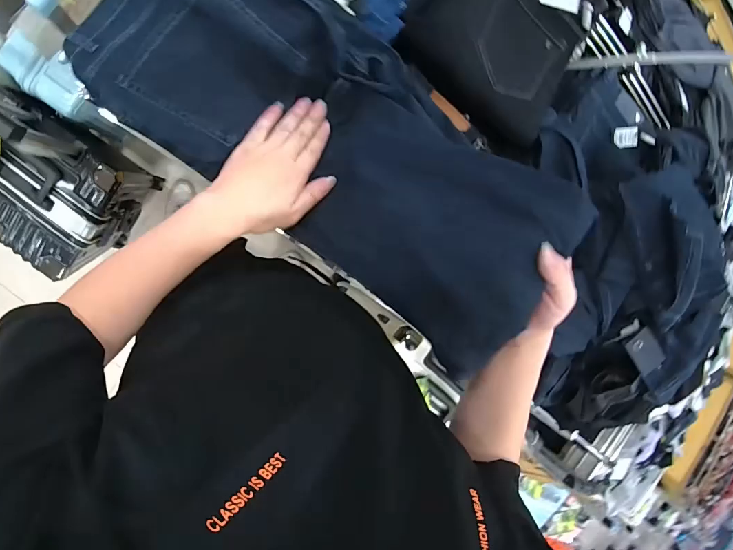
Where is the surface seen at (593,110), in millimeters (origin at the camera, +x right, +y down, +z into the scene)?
(484, -322, 734)

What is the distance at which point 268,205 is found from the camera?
1.365ft

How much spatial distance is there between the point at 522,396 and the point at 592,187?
1.386ft

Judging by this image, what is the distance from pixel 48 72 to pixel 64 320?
603 mm

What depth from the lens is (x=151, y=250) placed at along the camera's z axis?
1.166 ft

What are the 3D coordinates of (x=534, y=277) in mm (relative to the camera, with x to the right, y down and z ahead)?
(133, 2, 316)

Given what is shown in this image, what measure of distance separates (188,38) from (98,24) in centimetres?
12.7

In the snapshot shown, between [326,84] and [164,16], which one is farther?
[326,84]

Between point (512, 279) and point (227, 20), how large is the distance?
14.28 inches

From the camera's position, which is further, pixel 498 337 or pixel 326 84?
pixel 326 84

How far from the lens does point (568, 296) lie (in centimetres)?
32.6

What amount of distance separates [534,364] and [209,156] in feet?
1.317

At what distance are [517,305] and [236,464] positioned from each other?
22.9cm

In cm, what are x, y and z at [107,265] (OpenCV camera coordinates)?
(-23.9, -0.8, 34.2)

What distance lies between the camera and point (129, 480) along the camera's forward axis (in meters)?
0.155

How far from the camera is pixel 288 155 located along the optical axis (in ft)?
1.438

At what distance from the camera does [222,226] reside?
1.279 feet

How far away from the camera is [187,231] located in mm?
370

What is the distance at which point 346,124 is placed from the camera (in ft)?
1.504

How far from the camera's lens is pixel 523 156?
673 millimetres
